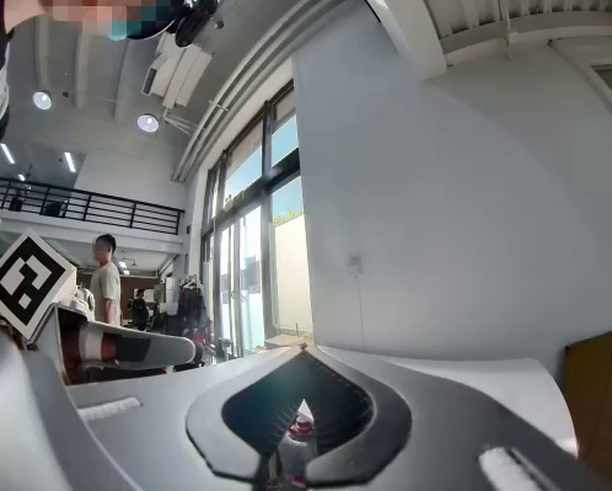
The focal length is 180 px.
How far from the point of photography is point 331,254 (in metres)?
1.272

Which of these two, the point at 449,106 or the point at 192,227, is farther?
the point at 192,227

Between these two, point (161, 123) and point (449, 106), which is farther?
point (161, 123)

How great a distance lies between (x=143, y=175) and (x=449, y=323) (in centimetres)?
720.7

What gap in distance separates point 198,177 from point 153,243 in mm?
2317

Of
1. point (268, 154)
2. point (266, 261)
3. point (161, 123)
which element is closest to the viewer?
point (266, 261)

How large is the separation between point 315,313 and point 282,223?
1320 mm

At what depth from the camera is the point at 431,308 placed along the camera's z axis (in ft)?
2.606

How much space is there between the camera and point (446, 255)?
2.593 ft

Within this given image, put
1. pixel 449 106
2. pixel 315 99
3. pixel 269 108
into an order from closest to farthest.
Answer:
pixel 449 106
pixel 315 99
pixel 269 108

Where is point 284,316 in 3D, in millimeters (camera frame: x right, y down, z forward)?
(-246, 810, 2013)

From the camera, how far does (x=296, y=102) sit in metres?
1.856

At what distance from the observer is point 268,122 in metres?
2.893

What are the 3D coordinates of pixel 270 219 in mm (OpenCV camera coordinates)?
(-464, -345, 2435)

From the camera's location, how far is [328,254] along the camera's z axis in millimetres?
1285

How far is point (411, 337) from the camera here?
83.2 cm

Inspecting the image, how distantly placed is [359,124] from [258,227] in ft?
5.999

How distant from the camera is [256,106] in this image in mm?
3187

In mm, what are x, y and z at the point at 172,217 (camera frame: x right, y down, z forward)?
(-4124, -921, 5045)

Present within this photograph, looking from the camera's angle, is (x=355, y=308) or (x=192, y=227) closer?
(x=355, y=308)

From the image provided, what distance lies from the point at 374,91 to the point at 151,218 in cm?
608.8

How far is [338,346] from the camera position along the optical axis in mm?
1113

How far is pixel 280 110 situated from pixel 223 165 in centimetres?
208.6
